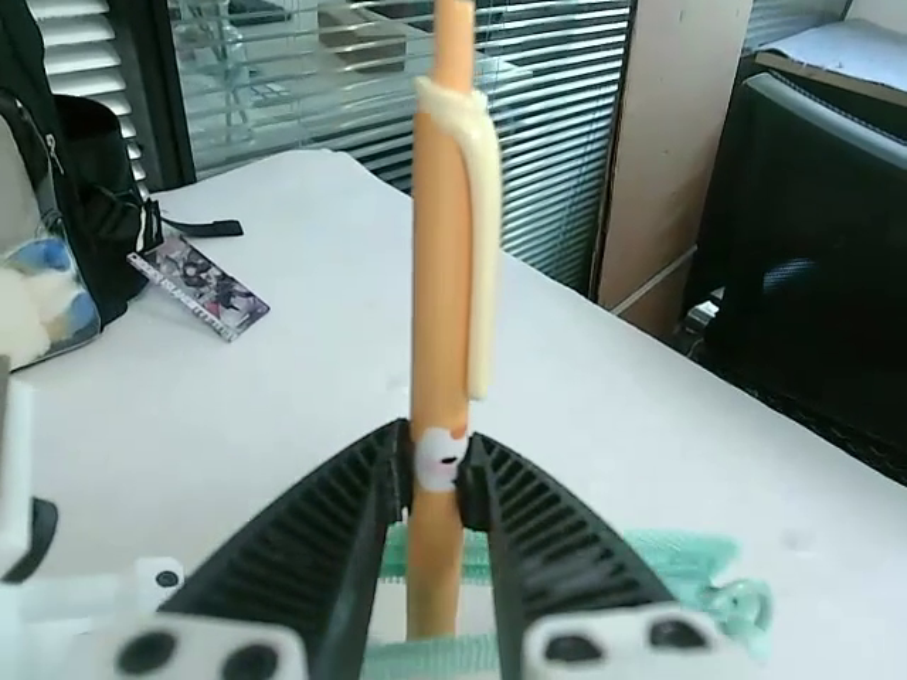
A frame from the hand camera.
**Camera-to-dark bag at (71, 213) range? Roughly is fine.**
42 cm

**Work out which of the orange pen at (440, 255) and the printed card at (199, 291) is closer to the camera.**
the orange pen

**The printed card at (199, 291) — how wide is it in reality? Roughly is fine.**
4 cm

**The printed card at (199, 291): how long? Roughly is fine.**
9 cm

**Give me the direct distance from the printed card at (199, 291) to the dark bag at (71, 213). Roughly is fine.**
10 cm

